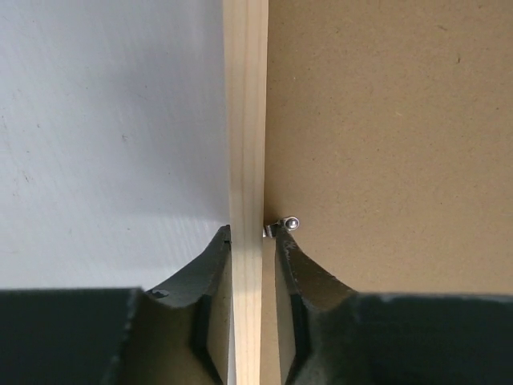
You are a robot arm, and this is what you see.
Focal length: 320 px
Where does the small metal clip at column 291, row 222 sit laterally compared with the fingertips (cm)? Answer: My estimate is 1.8 cm to the right.
